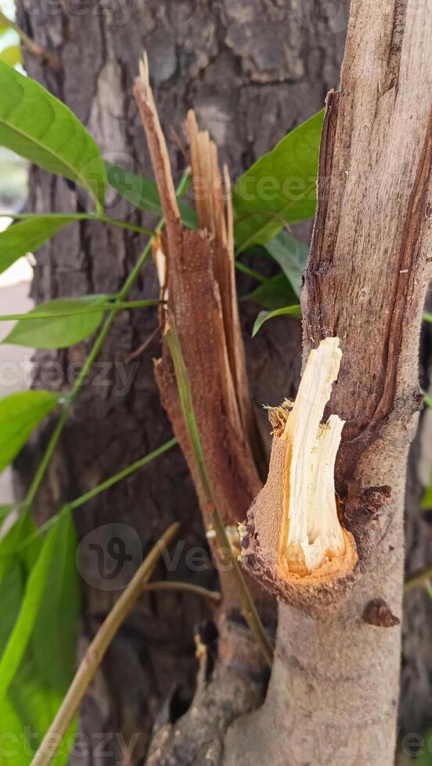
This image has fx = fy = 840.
What gripper opening do I need for the thin twig near x=184, y=588? Use metres.

0.004 m

What gripper opening do I need for the wood splinter near x=303, y=497? Use metres.

0.024 m

The wood splinter near x=303, y=497 is how far from the camera? Use metres.

0.250 m

Quick question, how long is the leaf stem near x=209, y=493? Use metres.

0.139 m

what length is the wood splinter near x=303, y=497
Use metres.

0.081 m

Need to know how long the torn bark strip near x=204, y=332 is before moving on. Use metres.

0.222 m

